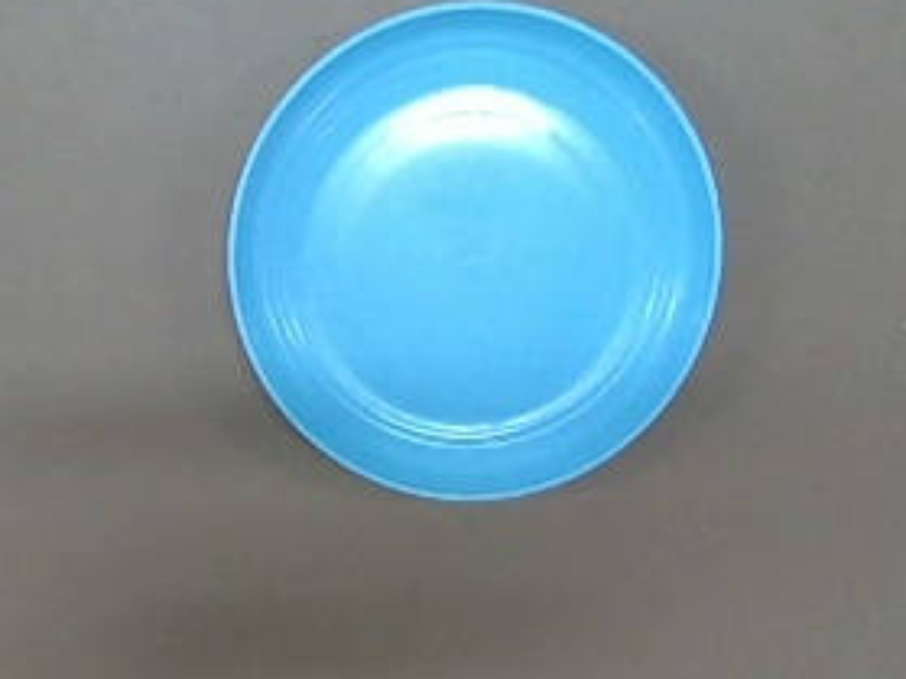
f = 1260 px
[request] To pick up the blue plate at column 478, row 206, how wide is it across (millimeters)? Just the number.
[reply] 195
